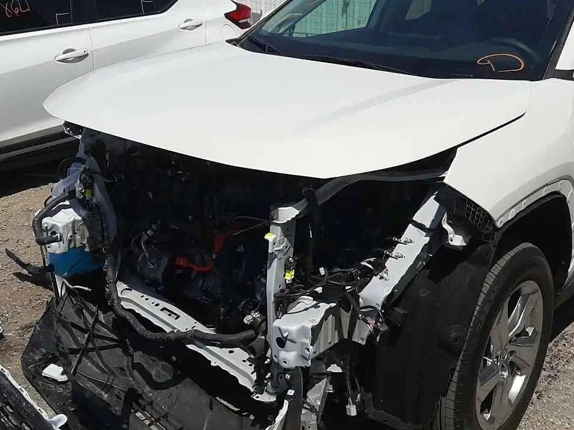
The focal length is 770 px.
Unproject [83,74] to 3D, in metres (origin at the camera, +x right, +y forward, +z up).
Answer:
(-1.53, 5.86, 1.06)

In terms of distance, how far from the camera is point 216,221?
2850mm

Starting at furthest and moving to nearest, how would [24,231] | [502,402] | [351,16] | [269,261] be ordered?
[24,231] > [351,16] > [502,402] > [269,261]

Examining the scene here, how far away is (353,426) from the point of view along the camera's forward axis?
10.9 feet

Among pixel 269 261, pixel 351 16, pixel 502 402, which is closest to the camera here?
pixel 269 261

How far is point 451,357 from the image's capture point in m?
2.55

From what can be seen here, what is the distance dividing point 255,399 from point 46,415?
2.94 feet

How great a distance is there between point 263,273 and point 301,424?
0.55m

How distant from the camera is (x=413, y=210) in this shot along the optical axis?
278cm

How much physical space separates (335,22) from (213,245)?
5.38 feet

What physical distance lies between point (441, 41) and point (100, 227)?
1.71m

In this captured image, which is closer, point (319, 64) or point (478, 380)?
point (478, 380)

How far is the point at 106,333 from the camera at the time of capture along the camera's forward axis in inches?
127

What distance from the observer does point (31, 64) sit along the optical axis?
18.2 ft

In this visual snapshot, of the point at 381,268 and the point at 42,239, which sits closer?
the point at 381,268

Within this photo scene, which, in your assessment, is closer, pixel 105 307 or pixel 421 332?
pixel 421 332

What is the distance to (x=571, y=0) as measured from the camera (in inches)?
132

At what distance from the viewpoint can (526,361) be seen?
3.18 metres

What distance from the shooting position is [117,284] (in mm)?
3112

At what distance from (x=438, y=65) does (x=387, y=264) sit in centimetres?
111

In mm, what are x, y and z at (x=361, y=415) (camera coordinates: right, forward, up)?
(278, 2891, -744)

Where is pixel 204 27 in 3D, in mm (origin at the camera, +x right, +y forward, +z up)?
(-706, 6578, 1603)

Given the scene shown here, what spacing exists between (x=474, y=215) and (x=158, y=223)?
126 cm
